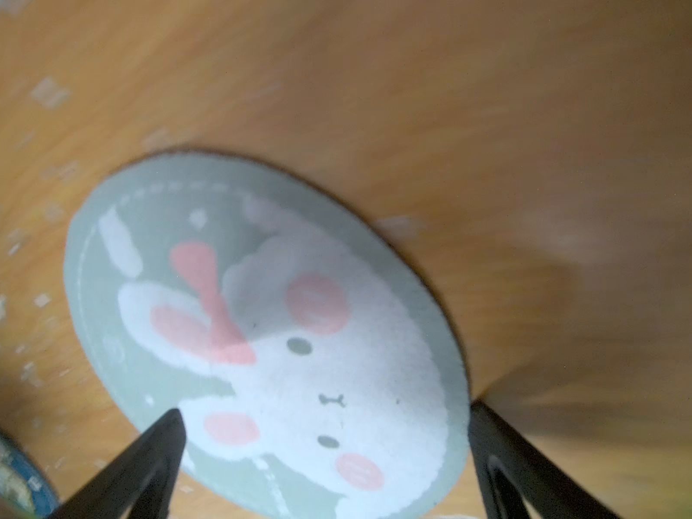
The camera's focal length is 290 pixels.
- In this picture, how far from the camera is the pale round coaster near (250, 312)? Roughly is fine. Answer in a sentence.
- The pale round coaster is at a depth of 99 mm.
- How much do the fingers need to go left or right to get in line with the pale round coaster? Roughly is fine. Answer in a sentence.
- The lateral offset of the pale round coaster from the gripper fingertips is 23 mm left.
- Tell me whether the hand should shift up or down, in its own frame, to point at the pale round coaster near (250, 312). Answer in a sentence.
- In the gripper's frame, the vertical direction toward the pale round coaster near (250, 312) is up.
